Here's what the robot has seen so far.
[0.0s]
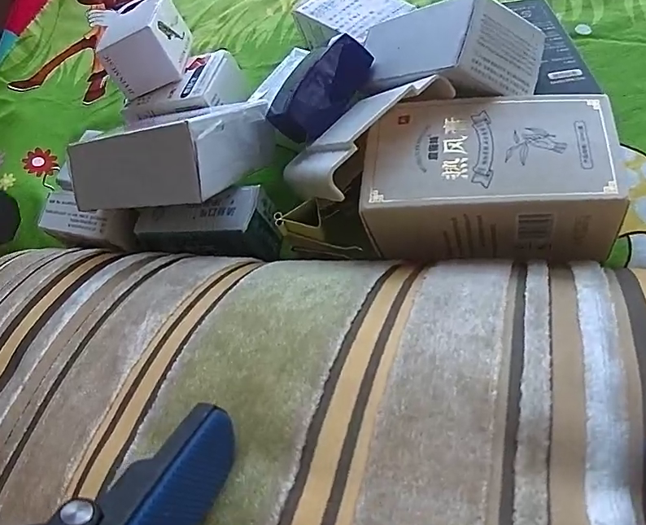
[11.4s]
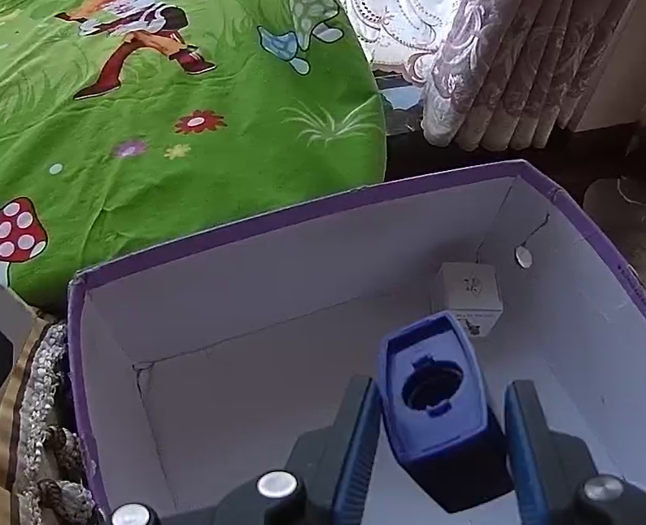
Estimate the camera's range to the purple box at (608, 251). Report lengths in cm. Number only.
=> 27.9
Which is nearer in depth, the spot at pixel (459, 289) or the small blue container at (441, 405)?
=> small blue container at (441, 405)
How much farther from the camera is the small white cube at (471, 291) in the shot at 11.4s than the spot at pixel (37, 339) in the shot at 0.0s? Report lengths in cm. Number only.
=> 16.6
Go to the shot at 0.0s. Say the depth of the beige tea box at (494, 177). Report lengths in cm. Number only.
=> 16.4
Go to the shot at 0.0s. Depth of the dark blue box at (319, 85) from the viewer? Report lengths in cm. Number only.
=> 21.5
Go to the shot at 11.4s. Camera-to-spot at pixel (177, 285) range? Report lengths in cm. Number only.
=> 28.3
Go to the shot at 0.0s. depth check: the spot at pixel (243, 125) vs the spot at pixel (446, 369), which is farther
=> spot at pixel (243, 125)
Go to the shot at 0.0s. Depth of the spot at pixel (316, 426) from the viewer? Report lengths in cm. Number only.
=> 11.5
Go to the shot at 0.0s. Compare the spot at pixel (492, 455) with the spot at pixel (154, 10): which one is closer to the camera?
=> spot at pixel (492, 455)
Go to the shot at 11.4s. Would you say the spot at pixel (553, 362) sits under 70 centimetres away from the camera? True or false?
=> true
